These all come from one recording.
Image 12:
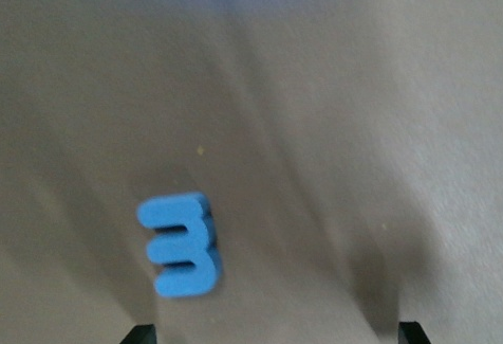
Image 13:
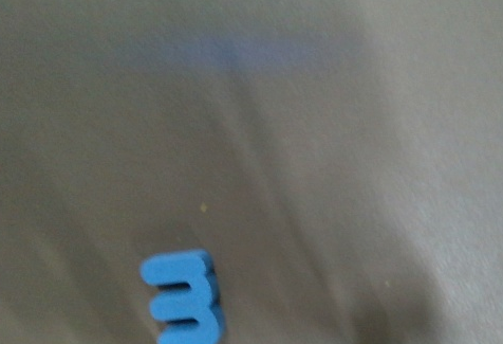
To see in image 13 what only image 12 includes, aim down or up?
down
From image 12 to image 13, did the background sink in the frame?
yes
